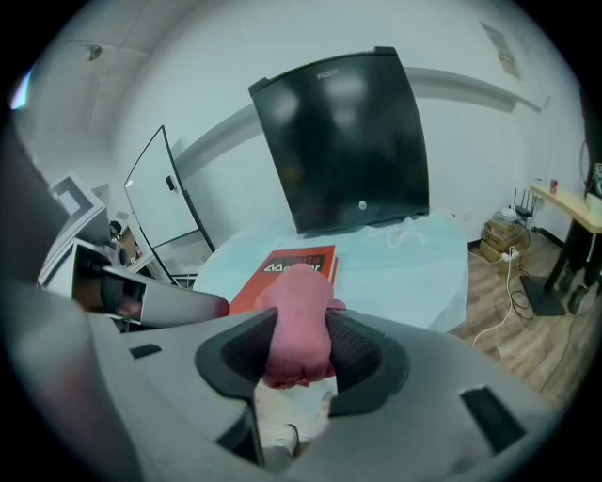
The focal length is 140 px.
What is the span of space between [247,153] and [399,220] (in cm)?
105.1

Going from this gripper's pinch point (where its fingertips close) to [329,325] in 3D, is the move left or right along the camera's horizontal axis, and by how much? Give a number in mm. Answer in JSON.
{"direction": "right", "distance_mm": 26}

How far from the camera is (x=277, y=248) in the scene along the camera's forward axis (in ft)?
1.47

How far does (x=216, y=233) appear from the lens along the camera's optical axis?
1.32 meters

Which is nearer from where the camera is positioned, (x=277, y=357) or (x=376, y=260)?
(x=277, y=357)

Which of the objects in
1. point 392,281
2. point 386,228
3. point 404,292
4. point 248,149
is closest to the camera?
point 404,292

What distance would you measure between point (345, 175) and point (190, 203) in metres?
1.09

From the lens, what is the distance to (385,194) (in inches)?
12.72

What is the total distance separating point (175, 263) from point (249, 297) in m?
2.40

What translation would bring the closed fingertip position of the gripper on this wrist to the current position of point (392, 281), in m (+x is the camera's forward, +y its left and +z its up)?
(0.100, -0.155, -0.020)

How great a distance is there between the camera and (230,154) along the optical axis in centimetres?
93.7

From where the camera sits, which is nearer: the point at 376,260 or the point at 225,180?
the point at 376,260

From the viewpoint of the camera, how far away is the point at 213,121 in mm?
706

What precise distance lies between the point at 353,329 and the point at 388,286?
0.578 feet

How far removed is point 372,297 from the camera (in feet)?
0.64

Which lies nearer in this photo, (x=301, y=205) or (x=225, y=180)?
(x=301, y=205)

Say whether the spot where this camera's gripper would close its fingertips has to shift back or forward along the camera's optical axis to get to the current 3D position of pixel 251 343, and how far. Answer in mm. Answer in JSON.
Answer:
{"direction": "back", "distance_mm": 41}

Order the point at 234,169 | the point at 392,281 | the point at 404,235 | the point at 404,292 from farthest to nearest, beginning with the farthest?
the point at 234,169 → the point at 404,235 → the point at 392,281 → the point at 404,292

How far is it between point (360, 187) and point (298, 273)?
0.30 metres

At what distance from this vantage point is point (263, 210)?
110.5 centimetres

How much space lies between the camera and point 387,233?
320 millimetres

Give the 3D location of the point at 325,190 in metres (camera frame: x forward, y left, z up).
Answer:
(0.352, -0.059, 0.119)

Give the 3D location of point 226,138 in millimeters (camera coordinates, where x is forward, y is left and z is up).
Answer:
(877, 588, 751)

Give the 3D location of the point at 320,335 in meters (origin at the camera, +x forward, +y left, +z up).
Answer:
(0.085, -0.012, -0.067)

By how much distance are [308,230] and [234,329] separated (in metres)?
0.37

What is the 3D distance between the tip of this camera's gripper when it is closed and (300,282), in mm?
17

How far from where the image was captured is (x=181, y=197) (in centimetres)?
84.0
